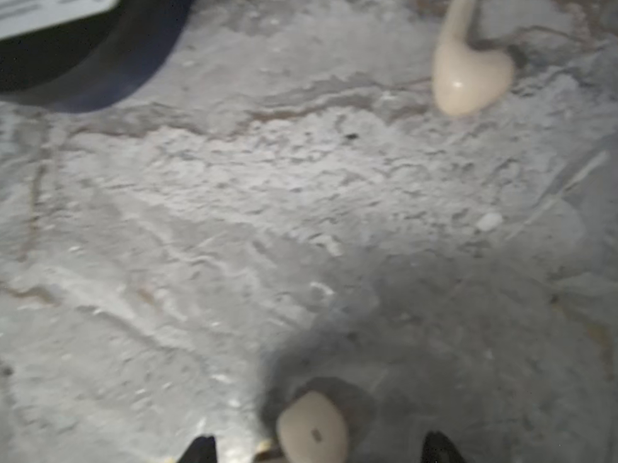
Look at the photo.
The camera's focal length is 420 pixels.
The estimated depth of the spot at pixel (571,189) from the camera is 4.0 inches.
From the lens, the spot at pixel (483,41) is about 4.2 inches away.
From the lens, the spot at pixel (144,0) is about 4.2 inches away.
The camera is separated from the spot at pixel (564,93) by 4.0 inches.
